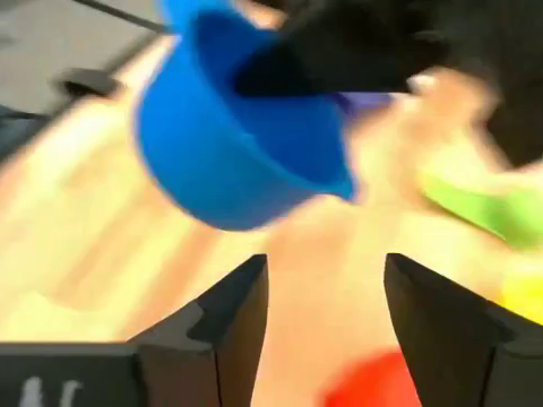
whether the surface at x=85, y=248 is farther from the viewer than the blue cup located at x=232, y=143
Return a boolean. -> true
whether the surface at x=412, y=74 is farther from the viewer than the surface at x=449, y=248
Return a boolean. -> false
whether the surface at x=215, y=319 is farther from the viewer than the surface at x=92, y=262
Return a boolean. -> false
